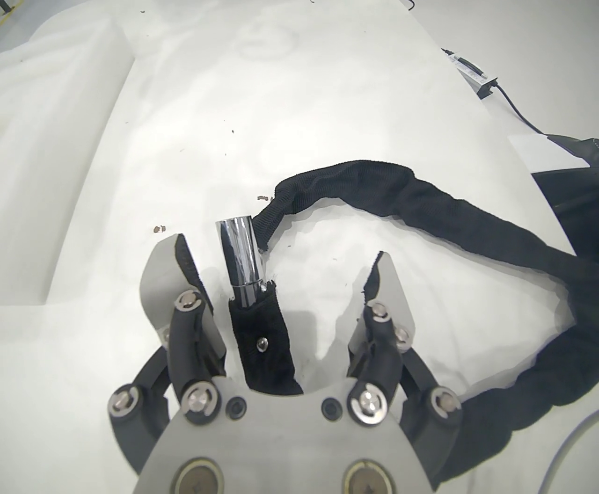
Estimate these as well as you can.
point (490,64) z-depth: 43.4 inches
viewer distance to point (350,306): 5.3 inches
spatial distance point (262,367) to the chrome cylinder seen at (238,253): 2.4 inches
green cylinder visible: no
